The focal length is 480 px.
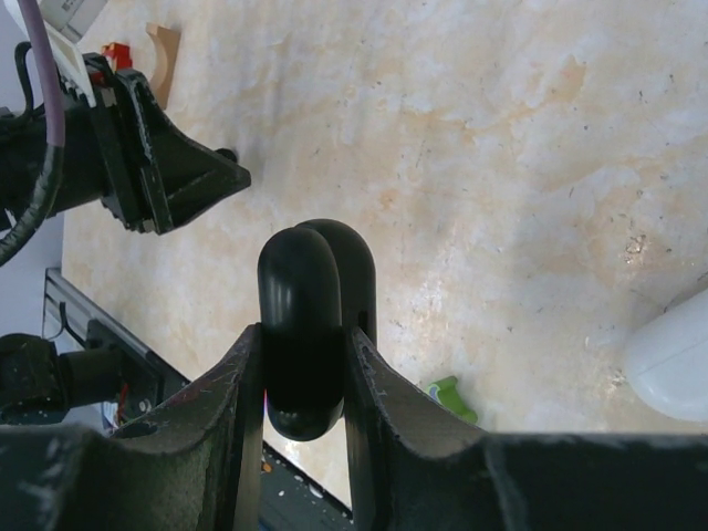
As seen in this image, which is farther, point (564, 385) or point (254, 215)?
point (254, 215)

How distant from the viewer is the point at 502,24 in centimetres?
24.7

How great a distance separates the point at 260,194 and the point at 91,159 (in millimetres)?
136

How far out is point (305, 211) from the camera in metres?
0.343

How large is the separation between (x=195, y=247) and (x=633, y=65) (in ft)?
1.190

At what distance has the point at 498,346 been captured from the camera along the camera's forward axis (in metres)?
0.253

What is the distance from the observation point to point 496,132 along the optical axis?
251 millimetres

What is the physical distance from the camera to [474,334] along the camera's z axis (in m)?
0.261

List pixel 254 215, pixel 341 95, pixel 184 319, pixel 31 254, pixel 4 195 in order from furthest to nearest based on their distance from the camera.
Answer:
1. pixel 31 254
2. pixel 184 319
3. pixel 254 215
4. pixel 341 95
5. pixel 4 195

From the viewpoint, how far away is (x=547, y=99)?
234 millimetres

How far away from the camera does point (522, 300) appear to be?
0.244 meters

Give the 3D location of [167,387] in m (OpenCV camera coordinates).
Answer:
(-0.193, 0.127, 0.481)

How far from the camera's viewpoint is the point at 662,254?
206 mm

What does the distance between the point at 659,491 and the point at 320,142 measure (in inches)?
12.57

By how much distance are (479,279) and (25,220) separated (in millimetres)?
235

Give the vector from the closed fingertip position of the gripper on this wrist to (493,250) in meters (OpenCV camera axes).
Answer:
(0.086, -0.029, 0.105)

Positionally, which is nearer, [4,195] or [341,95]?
[4,195]

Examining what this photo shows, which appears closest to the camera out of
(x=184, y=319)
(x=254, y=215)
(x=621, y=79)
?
(x=621, y=79)

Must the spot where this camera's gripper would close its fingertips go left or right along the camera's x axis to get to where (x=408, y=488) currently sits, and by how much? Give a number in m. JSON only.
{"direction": "right", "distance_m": 0.020}

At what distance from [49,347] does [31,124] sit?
0.319m

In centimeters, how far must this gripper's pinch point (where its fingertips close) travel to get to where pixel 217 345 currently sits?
30.1

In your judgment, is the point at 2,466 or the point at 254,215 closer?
the point at 2,466

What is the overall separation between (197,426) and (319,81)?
0.991 feet

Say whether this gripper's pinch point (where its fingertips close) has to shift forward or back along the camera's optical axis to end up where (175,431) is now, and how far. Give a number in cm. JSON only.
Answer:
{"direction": "back", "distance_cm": 8.0}

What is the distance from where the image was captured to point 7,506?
2.9 centimetres

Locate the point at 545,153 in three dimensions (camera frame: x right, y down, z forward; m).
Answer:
(0.091, -0.054, 0.235)

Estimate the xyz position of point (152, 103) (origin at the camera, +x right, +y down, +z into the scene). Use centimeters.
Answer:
(-11.5, -9.2, 26.5)
